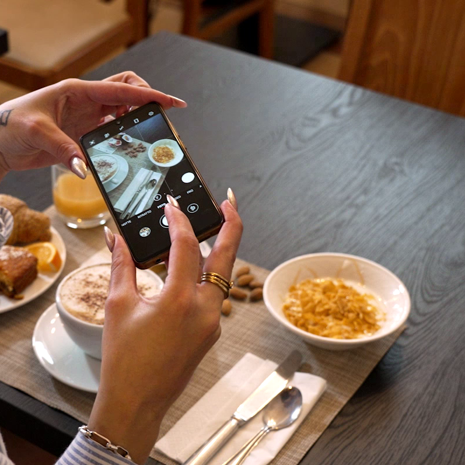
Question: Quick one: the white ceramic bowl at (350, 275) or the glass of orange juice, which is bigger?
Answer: In reality, between the white ceramic bowl at (350, 275) and the glass of orange juice, the bigger object is the white ceramic bowl.

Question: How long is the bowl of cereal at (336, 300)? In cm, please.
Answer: Along its longest axis, the bowl of cereal at (336, 300) measures 16.1 cm.

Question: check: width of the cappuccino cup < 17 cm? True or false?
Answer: True.

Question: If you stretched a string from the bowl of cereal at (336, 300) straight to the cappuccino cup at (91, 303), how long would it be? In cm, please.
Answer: As the crow flies, the bowl of cereal at (336, 300) to the cappuccino cup at (91, 303) is 26.5 cm.

